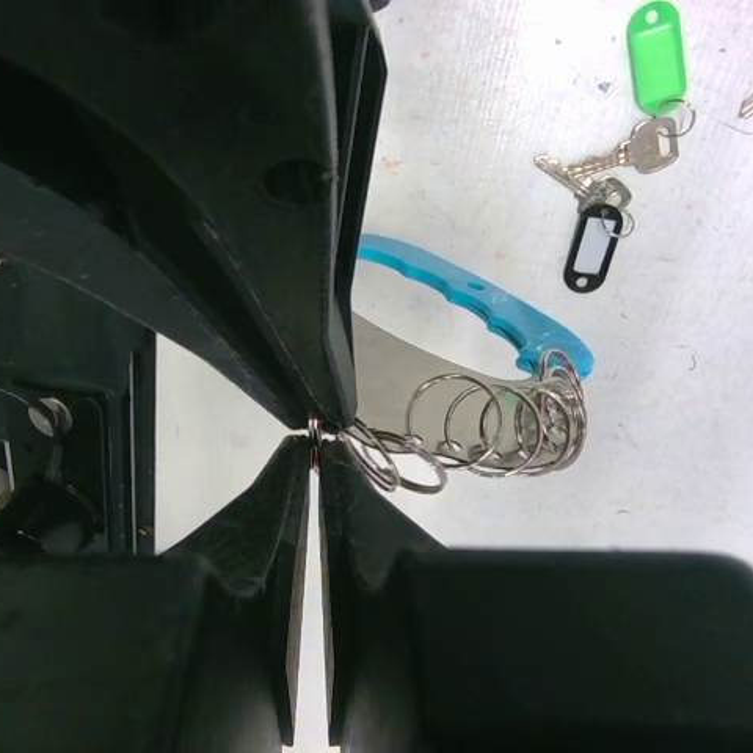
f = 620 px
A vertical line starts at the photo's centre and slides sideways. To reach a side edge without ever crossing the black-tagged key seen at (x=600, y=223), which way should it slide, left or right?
left
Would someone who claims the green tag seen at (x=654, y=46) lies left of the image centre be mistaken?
yes
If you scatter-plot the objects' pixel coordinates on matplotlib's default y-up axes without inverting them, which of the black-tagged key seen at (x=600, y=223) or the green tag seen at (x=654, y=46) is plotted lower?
the green tag
